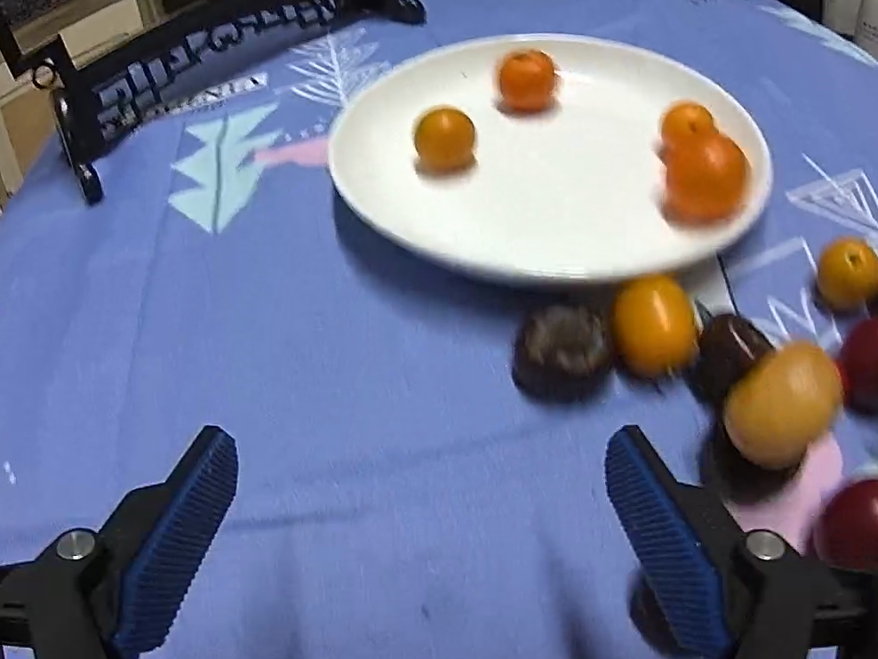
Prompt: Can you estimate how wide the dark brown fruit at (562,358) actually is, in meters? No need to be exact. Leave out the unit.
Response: 0.04

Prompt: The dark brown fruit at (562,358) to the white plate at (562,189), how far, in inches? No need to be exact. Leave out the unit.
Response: 5

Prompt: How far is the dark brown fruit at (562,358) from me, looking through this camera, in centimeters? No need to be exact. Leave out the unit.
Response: 20

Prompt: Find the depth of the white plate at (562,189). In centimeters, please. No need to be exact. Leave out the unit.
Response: 29

